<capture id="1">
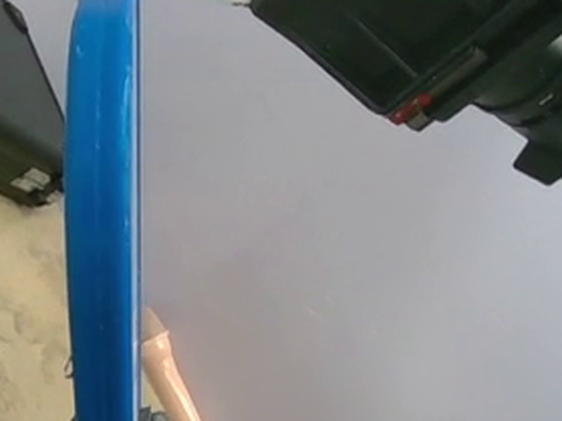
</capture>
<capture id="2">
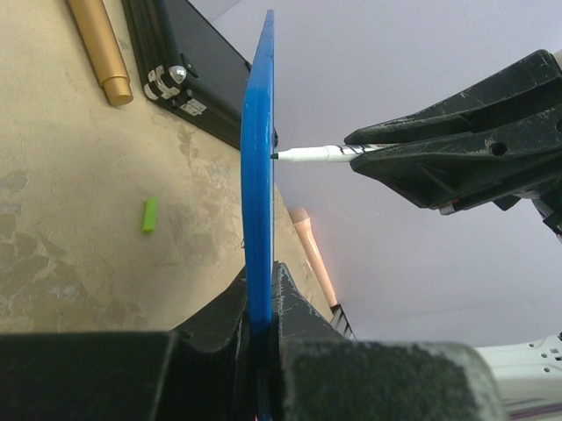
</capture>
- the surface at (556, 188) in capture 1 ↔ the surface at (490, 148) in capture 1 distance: 71 millimetres
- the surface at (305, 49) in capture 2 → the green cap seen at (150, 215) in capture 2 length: 569 millimetres
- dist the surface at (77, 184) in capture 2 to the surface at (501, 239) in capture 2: 710 millimetres
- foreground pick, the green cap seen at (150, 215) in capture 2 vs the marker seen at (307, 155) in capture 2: the marker
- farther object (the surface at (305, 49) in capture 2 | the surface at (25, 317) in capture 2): the surface at (305, 49) in capture 2
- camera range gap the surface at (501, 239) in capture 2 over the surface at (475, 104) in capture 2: 462 millimetres
